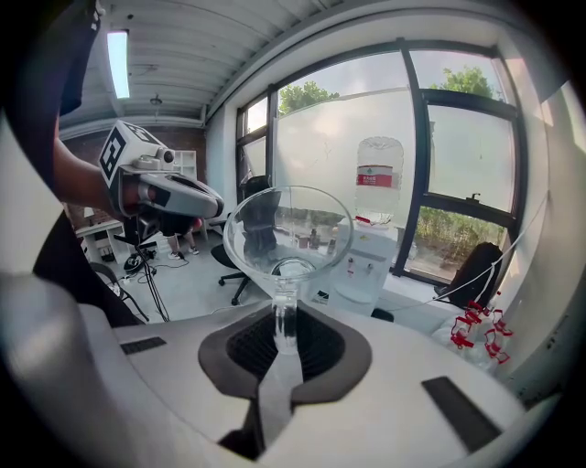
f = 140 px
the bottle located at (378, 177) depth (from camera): 0.58 meters
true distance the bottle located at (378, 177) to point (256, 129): 2.16 meters
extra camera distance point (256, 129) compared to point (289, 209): 1.78 meters
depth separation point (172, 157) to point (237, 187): 2.38 meters
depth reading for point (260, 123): 1.89 meters
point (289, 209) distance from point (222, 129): 3.05 meters
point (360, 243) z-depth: 0.68 meters
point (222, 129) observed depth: 2.09 meters
